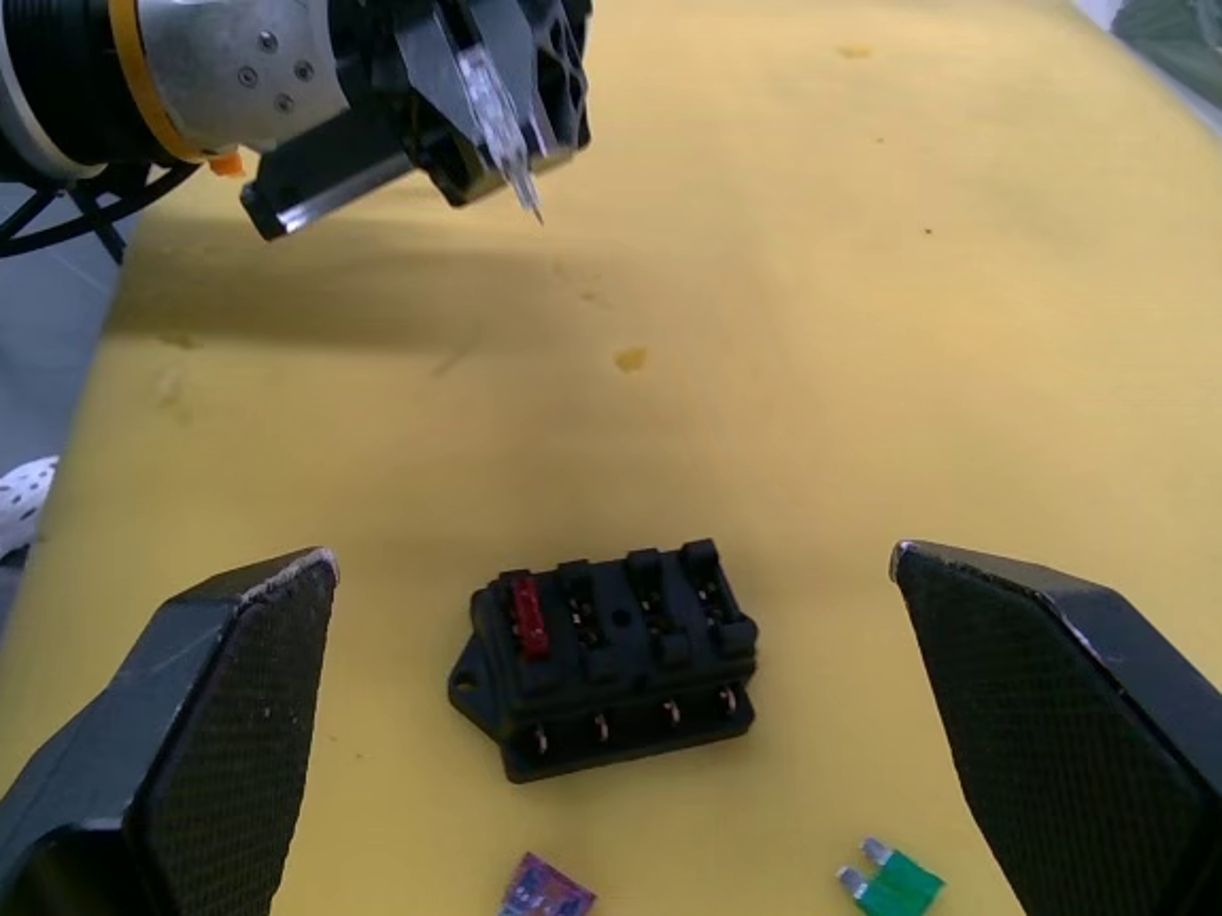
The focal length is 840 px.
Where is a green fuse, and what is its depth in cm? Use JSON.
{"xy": [895, 897], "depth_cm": 18.4}
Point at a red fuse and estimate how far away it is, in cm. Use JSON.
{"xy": [532, 632], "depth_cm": 18.7}
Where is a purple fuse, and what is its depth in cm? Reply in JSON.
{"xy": [540, 893], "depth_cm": 18.0}
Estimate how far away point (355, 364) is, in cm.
27.4
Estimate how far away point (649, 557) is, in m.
0.205
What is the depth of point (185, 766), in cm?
6.2
